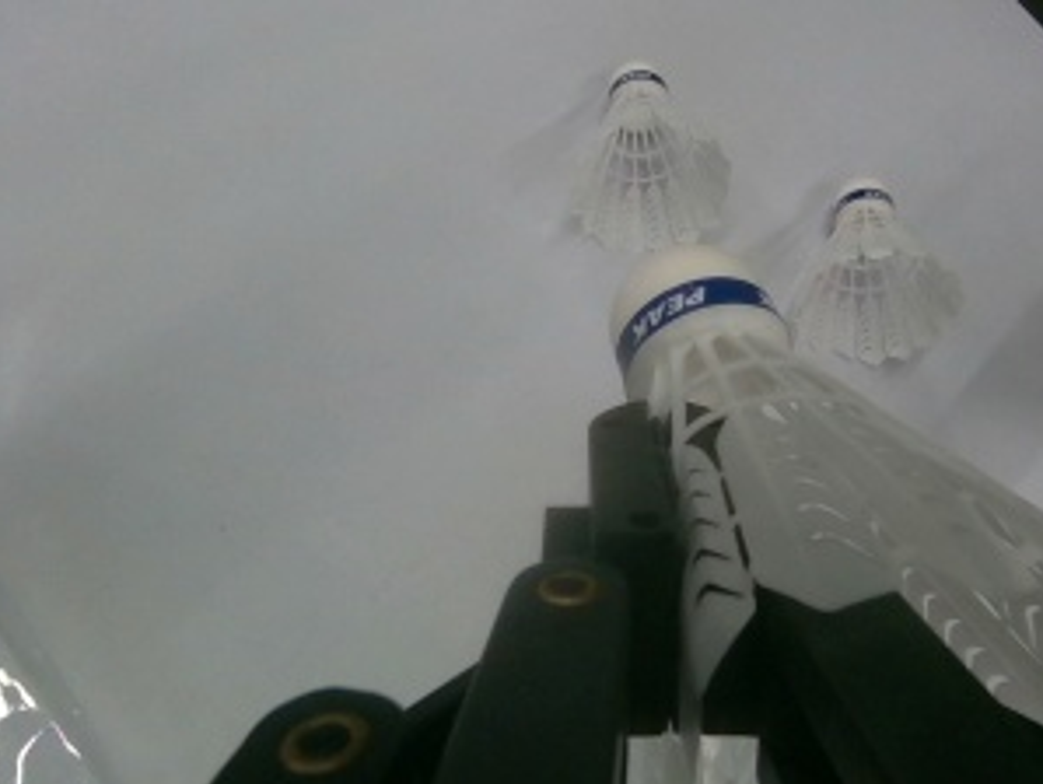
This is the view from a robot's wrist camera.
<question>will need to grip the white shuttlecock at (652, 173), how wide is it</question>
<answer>Roughly 2.2 in.</answer>
